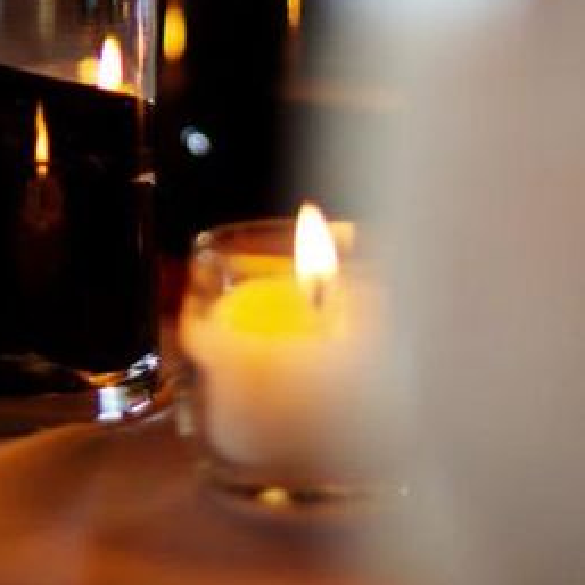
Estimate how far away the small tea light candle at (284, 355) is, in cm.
104.3
